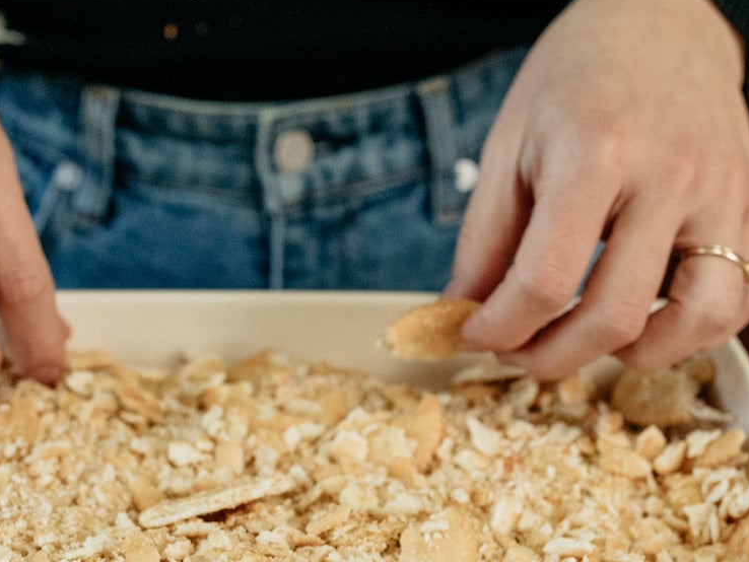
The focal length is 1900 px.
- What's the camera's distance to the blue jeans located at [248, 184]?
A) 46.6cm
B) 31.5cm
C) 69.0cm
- C) 69.0cm
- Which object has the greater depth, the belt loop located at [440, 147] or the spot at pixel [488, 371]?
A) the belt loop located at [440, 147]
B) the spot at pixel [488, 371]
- A) the belt loop located at [440, 147]
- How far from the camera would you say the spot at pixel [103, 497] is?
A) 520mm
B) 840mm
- A) 520mm
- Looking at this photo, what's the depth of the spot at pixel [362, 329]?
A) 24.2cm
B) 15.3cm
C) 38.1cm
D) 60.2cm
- D) 60.2cm
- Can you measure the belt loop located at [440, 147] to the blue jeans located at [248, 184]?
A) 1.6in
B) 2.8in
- B) 2.8in
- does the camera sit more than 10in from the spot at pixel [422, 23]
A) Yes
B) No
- A) Yes
